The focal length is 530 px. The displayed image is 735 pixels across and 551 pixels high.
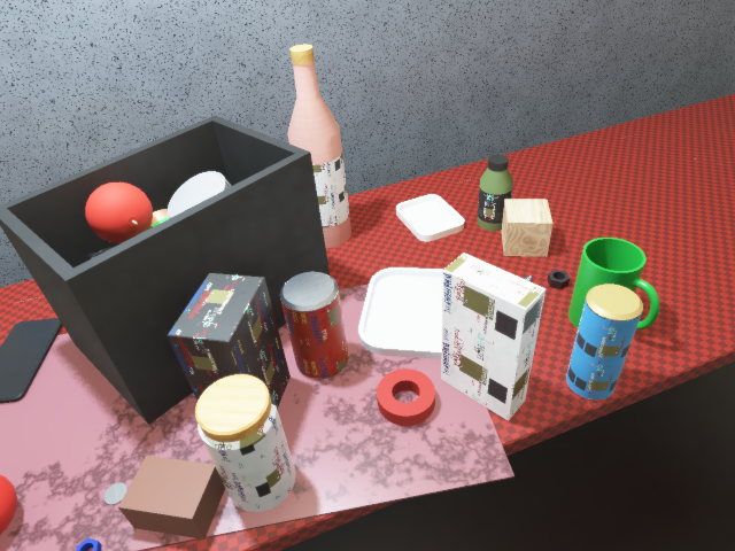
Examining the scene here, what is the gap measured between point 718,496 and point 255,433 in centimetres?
119.2

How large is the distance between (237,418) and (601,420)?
3.835 feet

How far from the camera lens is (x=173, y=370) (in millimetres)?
608

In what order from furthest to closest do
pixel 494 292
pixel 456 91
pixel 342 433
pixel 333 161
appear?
pixel 456 91 > pixel 333 161 > pixel 342 433 > pixel 494 292

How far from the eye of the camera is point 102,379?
672 mm

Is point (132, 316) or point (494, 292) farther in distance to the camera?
point (132, 316)

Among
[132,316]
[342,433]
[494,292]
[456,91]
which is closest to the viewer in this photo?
[494,292]

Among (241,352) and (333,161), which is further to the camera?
(333,161)

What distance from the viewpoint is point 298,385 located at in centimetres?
64.1

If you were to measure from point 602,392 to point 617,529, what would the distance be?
750 mm

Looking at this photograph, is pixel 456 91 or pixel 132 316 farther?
pixel 456 91

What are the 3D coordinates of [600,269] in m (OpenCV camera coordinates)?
(0.269, -0.007, 0.609)

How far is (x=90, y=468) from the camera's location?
0.574 m

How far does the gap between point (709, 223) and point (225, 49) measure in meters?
0.838

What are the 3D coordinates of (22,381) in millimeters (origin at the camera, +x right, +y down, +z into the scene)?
(-437, 135, 668)

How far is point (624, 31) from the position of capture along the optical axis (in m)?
1.166

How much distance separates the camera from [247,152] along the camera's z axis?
70.8 centimetres

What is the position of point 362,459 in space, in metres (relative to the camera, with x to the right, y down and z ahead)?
(-0.005, 0.195, 0.557)

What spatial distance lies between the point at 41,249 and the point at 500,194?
61.0 centimetres

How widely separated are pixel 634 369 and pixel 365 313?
33.5cm

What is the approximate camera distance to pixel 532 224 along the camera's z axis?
0.763m

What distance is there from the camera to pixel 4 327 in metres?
0.767

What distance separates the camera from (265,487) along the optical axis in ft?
1.619
